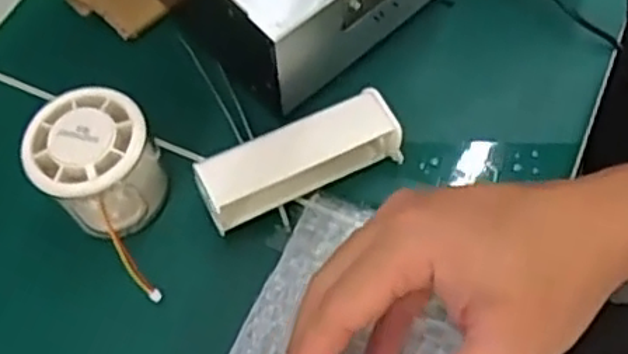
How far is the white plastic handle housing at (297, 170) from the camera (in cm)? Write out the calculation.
Endpoints: (205, 204), (398, 120)
Physical size ≈ 10.8 cm
Size in pixels = sqrt((398 - 205)^2 + (204 - 120)^2) = 210 px
Focal length ≈ 790 px
Distance = focal length * physical size / size in pixels = 790 * 10.8 / 210 = 40.6 cm
